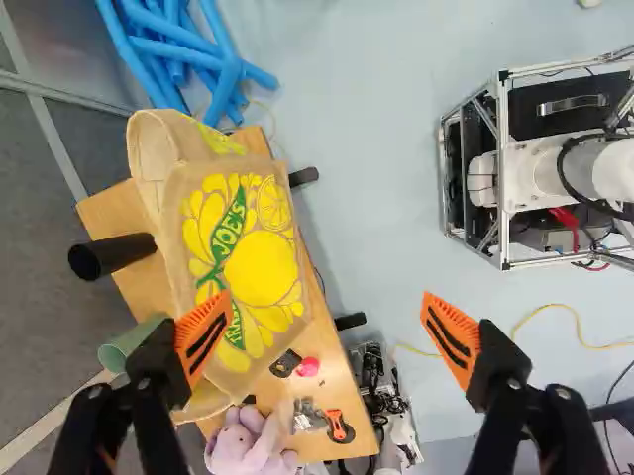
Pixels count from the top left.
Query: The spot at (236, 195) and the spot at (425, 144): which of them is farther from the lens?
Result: I think the spot at (425, 144).
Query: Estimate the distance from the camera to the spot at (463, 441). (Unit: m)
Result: Estimated at 1.619 meters.
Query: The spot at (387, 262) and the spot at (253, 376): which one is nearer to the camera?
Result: The spot at (253, 376) is in front.
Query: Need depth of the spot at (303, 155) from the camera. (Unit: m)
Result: The spot at (303, 155) sits about 1.250 meters away.
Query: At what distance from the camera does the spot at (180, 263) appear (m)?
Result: Roughly 0.359 meters from the viewpoint.
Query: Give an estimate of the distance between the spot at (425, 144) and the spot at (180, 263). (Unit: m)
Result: Roughly 1.196 meters.
